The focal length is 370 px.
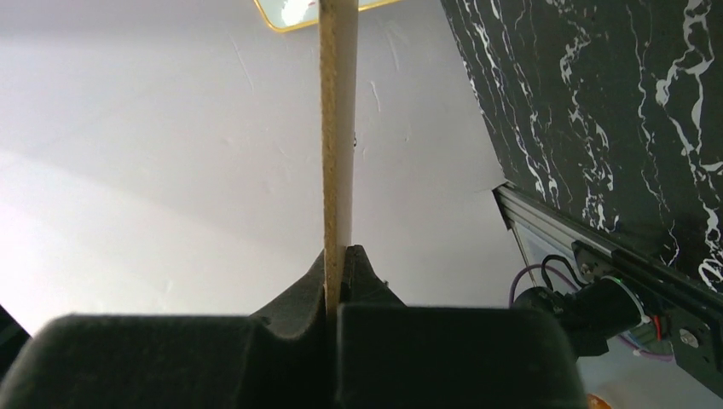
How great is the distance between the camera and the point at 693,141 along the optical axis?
10.61 inches

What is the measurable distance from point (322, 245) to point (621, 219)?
0.496 m

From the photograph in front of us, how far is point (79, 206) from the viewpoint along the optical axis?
659 mm

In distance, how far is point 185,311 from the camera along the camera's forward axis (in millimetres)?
747

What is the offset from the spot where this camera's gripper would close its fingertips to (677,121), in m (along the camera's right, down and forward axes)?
(0.244, -0.083, 0.125)

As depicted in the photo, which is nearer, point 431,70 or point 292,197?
point 431,70

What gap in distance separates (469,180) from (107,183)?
26.29 inches

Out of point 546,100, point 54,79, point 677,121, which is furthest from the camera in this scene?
point 54,79

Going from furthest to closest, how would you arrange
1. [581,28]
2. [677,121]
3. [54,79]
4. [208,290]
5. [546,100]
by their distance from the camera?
[208,290] > [54,79] > [546,100] > [581,28] > [677,121]

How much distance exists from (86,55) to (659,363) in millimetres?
939

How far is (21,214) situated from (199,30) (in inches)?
18.10

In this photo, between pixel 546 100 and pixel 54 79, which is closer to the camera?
pixel 546 100

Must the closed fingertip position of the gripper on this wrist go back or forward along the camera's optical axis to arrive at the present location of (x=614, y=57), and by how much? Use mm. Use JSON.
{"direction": "forward", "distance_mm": 151}

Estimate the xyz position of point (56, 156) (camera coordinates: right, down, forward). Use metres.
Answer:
(-0.525, -0.089, 0.627)

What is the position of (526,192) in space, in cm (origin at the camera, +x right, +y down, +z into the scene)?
(27.0, -2.5, 60.6)

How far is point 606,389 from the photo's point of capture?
68.8 cm

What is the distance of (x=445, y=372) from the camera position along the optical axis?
0.098ft

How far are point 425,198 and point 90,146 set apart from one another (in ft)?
1.987

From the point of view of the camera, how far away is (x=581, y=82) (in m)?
0.352

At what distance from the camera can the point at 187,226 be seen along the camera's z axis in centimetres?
69.2

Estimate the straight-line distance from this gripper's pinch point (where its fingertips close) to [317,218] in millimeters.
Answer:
571

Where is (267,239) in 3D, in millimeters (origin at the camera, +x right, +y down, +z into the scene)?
(-184, 61, 718)

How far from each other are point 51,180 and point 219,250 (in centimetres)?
30.6

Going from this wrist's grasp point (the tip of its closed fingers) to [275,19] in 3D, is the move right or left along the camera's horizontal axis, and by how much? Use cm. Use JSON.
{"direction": "left", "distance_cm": 12.9}

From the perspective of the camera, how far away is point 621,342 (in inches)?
21.17

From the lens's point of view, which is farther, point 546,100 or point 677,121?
point 546,100

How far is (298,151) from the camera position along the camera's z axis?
2.204 ft
